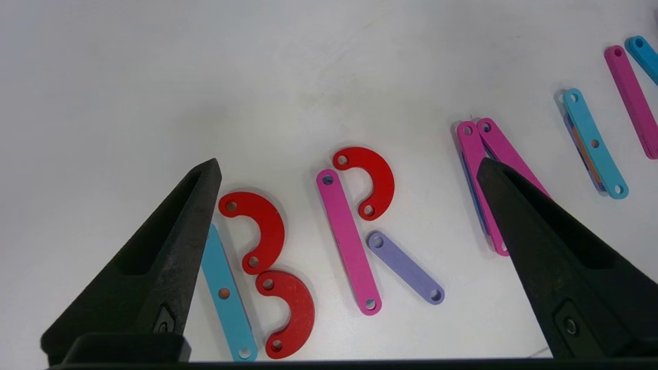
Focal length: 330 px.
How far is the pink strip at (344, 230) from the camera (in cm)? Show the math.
Actual span ≈ 13.1 cm
Edge pixels: (324, 170), (373, 314)
Apparent span = sqrt((373 - 324)^2 + (314 - 170)^2) = 152 px
Distance from the camera = focal length * actual span / apparent span = 330 * 13.1 / 152 = 28.4 cm
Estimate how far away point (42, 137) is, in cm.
27.4
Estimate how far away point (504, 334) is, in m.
0.306
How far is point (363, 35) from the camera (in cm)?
31.9
